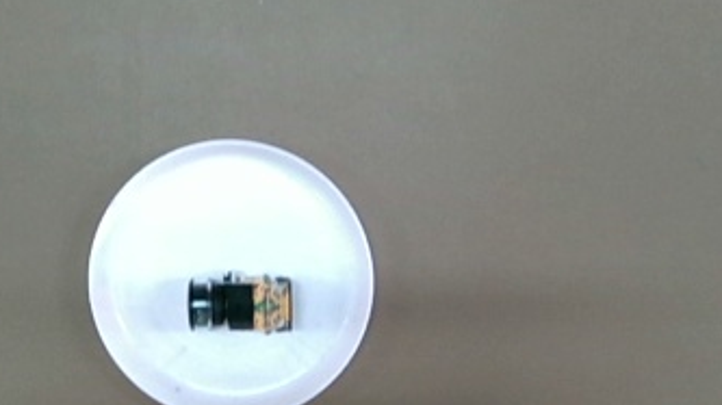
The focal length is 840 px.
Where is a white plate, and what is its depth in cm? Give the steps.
Position in the image: (142, 358)
Endpoints: (87, 280), (374, 280)
Size in the image = 374 − 87 = 287 px
Real size ≈ 18.7 cm
Depth = focal length × real size / size in the image = 840 × 18.7 / 287 = 54.7 cm
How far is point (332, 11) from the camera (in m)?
0.54
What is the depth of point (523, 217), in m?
0.56
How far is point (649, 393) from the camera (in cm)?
58.2
